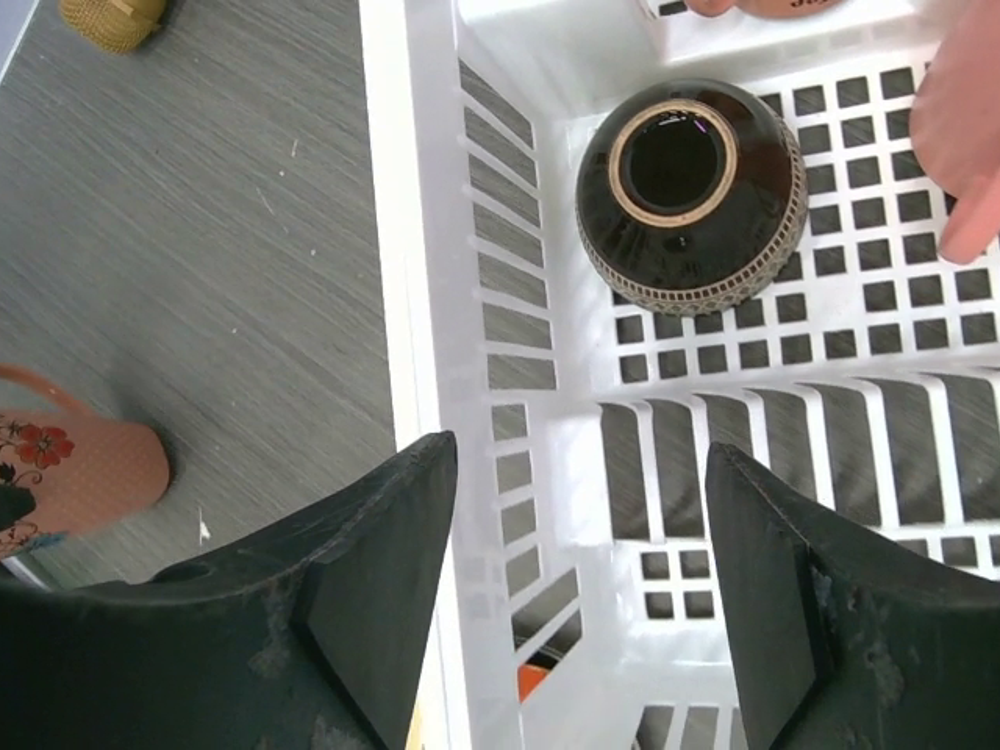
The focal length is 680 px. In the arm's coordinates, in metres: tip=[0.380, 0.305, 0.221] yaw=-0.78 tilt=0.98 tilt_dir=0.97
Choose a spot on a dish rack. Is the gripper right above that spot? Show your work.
Dish rack: at (992, 402)
Spot straight below the gripper: (684, 441)
Gap right in the picture: about 0.142 m
Gap up in the picture: about 0.020 m
Picture right, in the arm's axes = (cos(yaw), sin(yaw)) = (cos(-0.78), sin(-0.78)) = (0.711, -0.703)
Picture up, in the arm's axes = (-sin(yaw), cos(yaw)) = (0.703, 0.711)
Move = gap right * picture right + gap up * picture up = 0.142 * (0.711, -0.703) + 0.020 * (0.703, 0.711) = (0.115, -0.086) m
Target = tip + move = (0.380, 0.305) + (0.115, -0.086) = (0.495, 0.219) m
Length of the move = sqrt(0.115^2 + (-0.086)^2) = 0.144 m
Lined up (within 0.02 m)? 0.144 >= 0.02, so no
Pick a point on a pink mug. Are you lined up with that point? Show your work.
Pink mug: at (86, 460)
Spot straight below the gripper: (684, 441)
Gap right in the picture: about -0.328 m
Gap up in the picture: about -0.012 m
Picture right, in the arm's axes = (cos(yaw), sin(yaw)) = (cos(-0.78), sin(-0.78)) = (0.711, -0.703)
Picture up, in the arm's axes = (-sin(yaw), cos(yaw)) = (0.703, 0.711)
Move = gap right * picture right + gap up * picture up = -0.328 * (0.711, -0.703) + (-0.012) * (0.703, 0.711) = (-0.242, 0.222) m
Target = tip + move = (0.380, 0.305) + (-0.242, 0.222) = (0.138, 0.527) m
Length of the move = sqrt((-0.242)^2 + 0.222^2) = 0.328 m
Lined up (within 0.02 m)? 0.328 >= 0.02, so no
